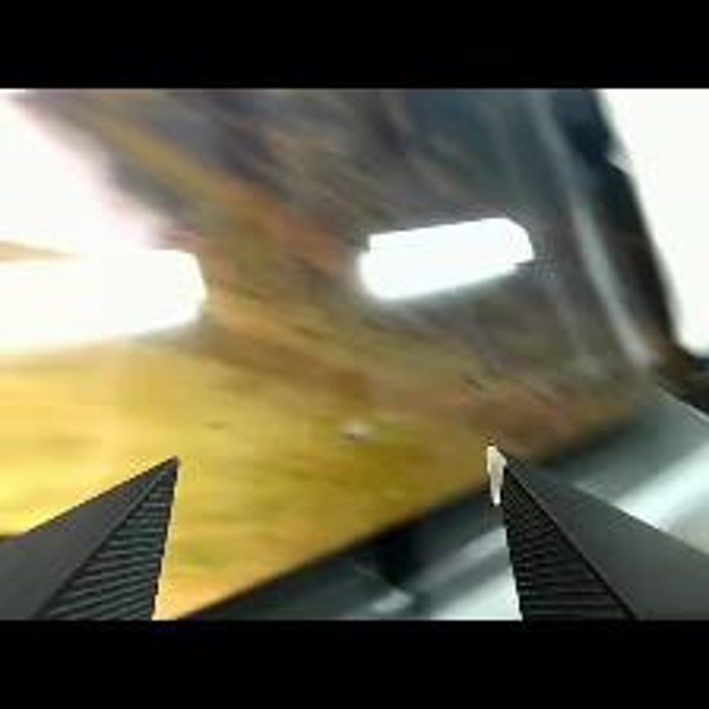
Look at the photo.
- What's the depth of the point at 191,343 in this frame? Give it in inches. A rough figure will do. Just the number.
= 19
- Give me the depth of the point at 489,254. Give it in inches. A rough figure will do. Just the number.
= 27
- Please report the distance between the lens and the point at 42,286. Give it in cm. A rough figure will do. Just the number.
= 42
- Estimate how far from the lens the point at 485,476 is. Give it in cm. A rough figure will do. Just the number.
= 63
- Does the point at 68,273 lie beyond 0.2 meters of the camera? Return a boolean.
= True
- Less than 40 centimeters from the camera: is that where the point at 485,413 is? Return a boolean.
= False
